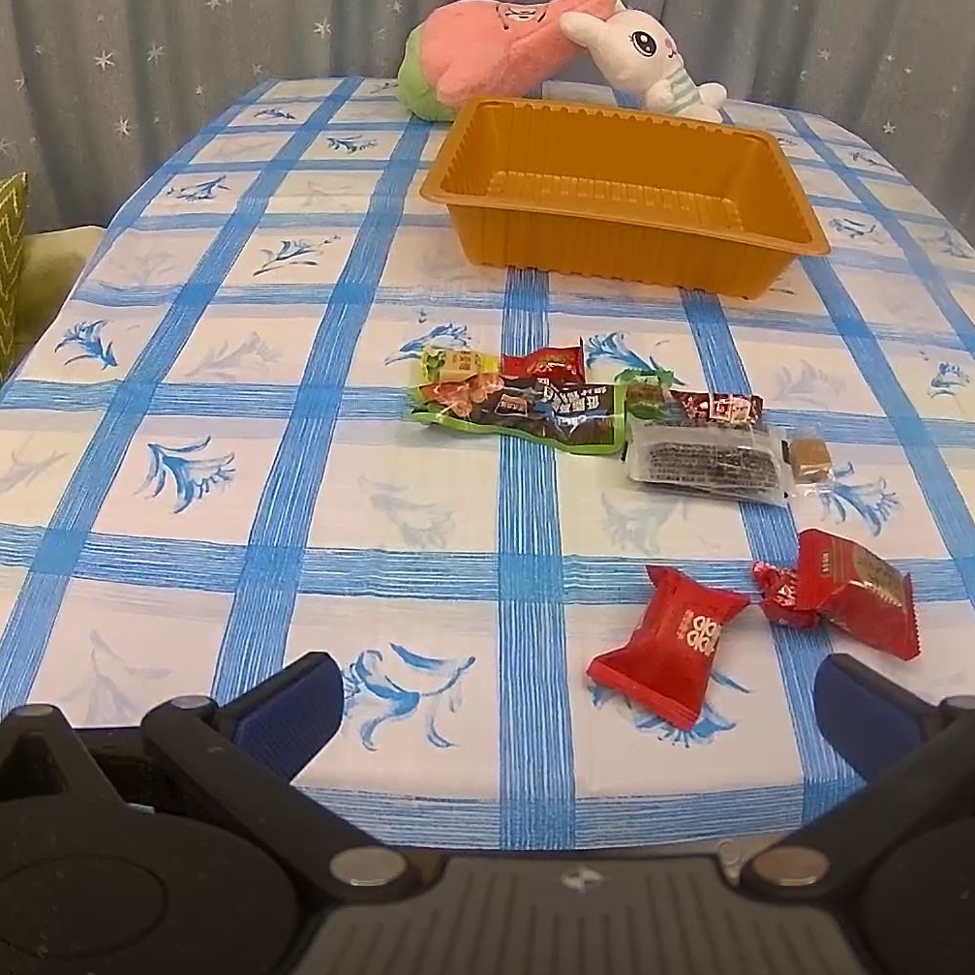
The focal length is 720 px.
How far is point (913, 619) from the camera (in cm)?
29.9
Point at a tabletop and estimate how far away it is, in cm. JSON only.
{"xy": [231, 491], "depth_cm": 33.1}
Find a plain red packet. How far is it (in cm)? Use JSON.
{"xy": [669, 631], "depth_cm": 27.9}
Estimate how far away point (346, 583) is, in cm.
30.5
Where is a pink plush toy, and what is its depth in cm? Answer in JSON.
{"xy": [493, 50], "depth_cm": 62.2}
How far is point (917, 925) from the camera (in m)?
0.048
